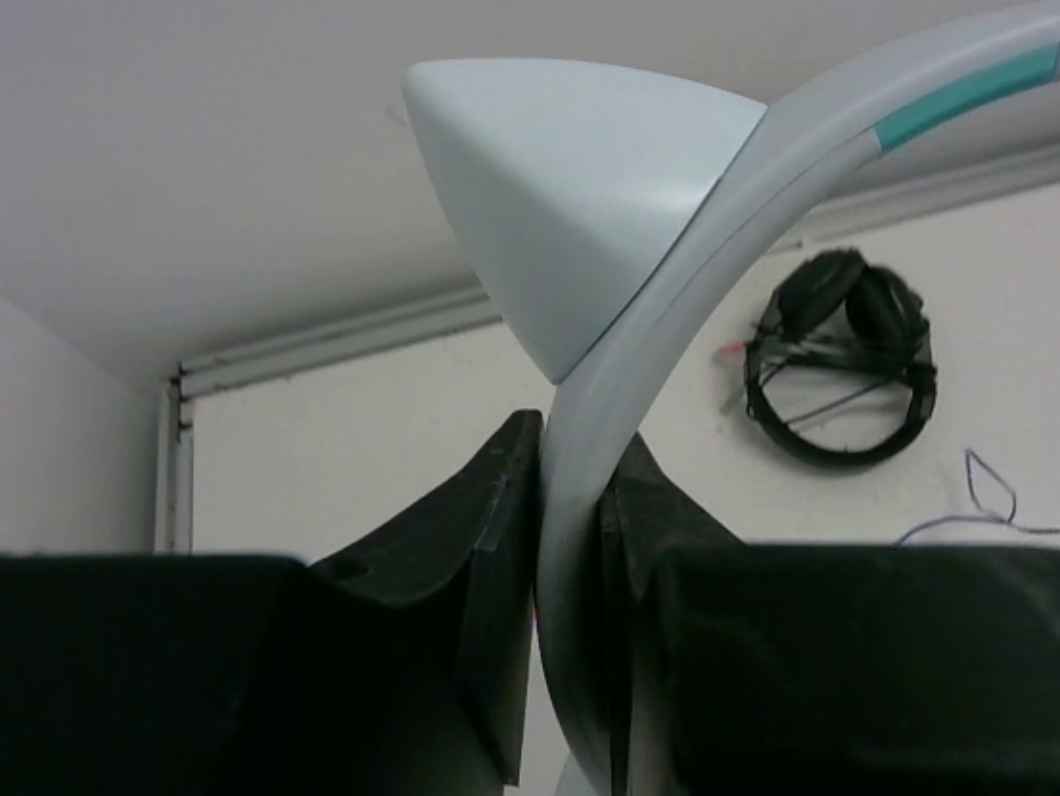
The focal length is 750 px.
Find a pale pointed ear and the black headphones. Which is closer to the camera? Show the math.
Pale pointed ear: at (570, 167), depth ≈ 10.0 cm
Black headphones: at (890, 346), depth ≈ 61.6 cm
Depths: 10.0 < 61.6
Closer to the camera: pale pointed ear
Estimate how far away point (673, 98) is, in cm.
10.3
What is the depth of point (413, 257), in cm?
72.5
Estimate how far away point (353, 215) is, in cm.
66.0
